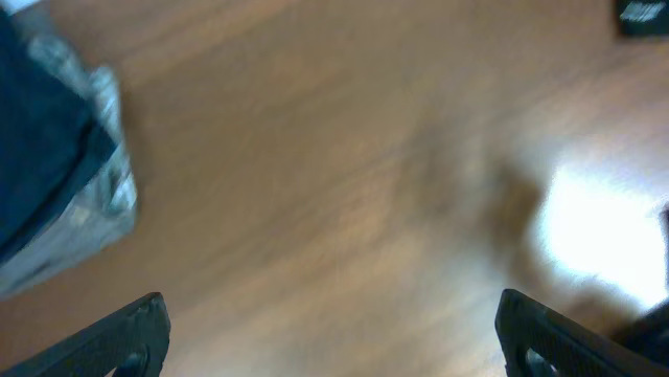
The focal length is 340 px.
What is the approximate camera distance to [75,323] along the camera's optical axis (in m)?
0.408

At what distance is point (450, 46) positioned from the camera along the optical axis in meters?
0.441

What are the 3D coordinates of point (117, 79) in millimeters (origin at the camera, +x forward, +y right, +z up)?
(416, -270, 136)

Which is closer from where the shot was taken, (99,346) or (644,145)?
(99,346)

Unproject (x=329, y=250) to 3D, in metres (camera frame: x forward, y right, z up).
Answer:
(0.427, -0.007, -0.077)

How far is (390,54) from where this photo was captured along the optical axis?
43.6 cm

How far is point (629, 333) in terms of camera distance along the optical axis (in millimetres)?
445

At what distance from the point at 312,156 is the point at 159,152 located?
0.189 m

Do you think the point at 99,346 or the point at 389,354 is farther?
the point at 389,354

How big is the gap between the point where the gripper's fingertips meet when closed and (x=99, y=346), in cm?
5.4

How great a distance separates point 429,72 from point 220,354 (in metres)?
0.442

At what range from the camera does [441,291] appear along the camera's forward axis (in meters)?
0.433

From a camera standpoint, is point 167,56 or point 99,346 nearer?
point 99,346

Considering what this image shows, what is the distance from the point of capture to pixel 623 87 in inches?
17.81

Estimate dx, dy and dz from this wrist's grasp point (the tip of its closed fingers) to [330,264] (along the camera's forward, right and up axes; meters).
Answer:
(0.331, -0.005, -0.060)

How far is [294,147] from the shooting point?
1.401 ft

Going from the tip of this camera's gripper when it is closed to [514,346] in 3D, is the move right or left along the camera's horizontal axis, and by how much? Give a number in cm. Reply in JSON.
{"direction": "right", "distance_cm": 4.7}

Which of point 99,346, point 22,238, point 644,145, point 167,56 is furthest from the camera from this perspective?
point 644,145

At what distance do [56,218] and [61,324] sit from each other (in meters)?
0.146

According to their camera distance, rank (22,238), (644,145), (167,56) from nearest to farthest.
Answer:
(22,238), (167,56), (644,145)

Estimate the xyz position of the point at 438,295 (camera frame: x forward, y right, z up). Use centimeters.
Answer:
(43.3, 13.1, -13.6)

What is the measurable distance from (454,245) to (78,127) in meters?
0.458

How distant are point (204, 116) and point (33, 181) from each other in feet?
0.616

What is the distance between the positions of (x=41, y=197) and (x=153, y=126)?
137 millimetres

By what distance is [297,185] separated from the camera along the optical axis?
0.426m

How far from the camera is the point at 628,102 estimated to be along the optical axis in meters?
0.452

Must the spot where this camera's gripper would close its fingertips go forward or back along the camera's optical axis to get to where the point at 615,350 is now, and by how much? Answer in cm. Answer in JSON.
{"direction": "back", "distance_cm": 3.4}
